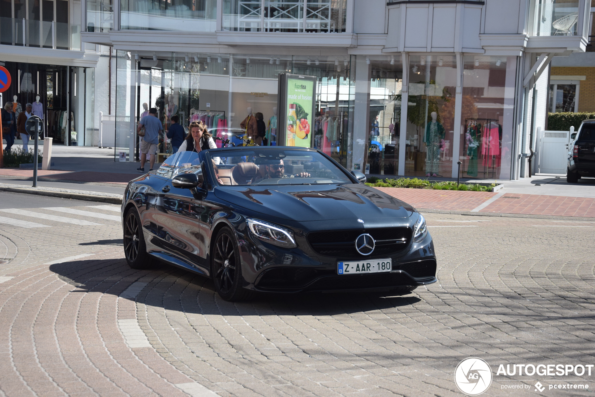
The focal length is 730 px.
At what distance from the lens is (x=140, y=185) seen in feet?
27.8

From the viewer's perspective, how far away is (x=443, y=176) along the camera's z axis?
23156mm

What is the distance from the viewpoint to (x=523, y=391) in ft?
13.8

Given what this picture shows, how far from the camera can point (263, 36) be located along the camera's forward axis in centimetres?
2380

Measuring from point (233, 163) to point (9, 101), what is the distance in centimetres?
3464

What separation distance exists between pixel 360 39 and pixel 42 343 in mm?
19678

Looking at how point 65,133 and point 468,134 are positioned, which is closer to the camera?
point 468,134

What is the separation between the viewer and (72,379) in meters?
4.36

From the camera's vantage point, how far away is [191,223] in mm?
7105

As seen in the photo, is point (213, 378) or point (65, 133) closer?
point (213, 378)

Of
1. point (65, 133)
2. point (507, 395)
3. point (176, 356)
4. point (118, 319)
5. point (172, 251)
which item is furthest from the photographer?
point (65, 133)

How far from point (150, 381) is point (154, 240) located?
3.74 metres

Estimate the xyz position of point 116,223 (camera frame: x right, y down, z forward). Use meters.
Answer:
(-3.07, 0.42, 12.36)

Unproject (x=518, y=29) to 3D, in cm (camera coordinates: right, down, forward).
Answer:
(667, -511, 2205)

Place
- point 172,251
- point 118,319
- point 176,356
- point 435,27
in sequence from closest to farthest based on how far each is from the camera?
1. point 176,356
2. point 118,319
3. point 172,251
4. point 435,27

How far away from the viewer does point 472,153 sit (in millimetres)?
22906

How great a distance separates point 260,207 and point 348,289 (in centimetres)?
102

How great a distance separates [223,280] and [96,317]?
1.19m

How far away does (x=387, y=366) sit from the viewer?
183 inches

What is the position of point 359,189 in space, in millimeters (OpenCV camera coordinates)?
(612, -90, 7168)

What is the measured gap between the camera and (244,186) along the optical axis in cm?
702

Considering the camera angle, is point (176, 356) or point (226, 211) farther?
point (226, 211)

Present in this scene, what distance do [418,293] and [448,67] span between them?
676 inches
